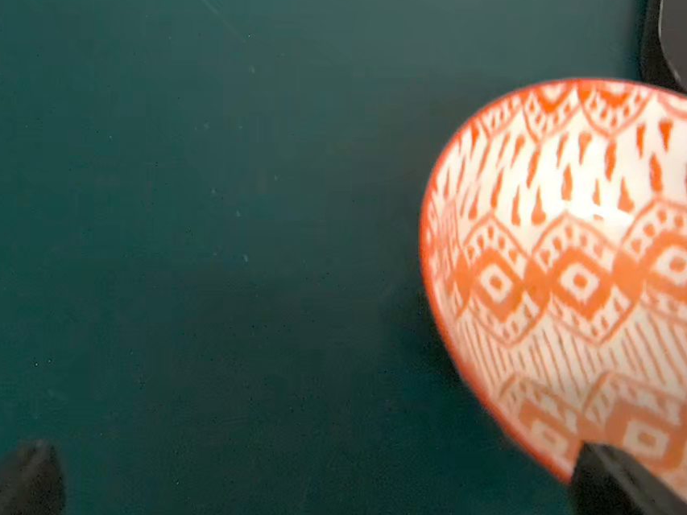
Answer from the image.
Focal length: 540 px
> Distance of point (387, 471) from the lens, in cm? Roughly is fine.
Looks like 17 cm.
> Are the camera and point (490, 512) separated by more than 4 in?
Yes
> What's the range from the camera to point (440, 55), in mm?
Depth: 241 mm.
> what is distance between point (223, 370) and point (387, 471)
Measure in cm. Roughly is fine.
approx 6 cm
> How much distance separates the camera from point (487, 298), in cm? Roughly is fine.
The depth is 17 cm.
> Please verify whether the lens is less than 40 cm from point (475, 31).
Yes
